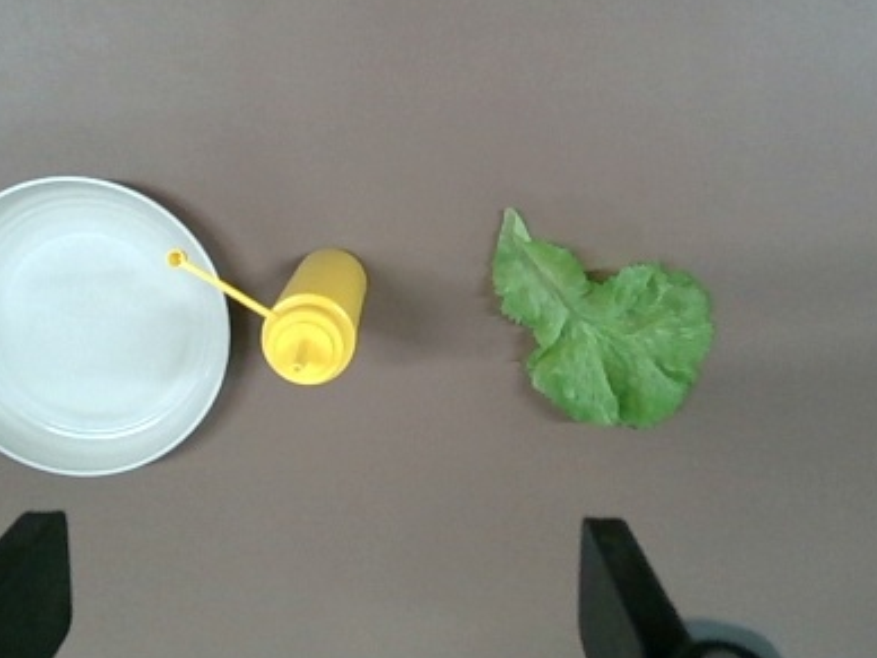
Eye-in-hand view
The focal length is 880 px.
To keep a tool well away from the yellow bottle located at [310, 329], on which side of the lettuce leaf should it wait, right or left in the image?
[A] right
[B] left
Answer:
A
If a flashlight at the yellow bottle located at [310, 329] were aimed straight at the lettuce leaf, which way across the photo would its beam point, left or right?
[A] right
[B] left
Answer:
A
